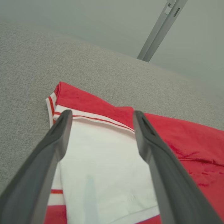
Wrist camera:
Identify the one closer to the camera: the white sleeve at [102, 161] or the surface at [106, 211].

The surface at [106, 211] is closest.

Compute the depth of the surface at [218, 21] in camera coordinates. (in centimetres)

The camera is 67.0 centimetres from the surface at [218, 21].

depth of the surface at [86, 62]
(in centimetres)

It's 31.4 centimetres away.

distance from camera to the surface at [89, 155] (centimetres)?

The depth is 17.6 centimetres.

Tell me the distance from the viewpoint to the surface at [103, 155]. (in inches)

Estimated at 7.2 inches.

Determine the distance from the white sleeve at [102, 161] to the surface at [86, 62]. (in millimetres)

I'd say 217 millimetres.

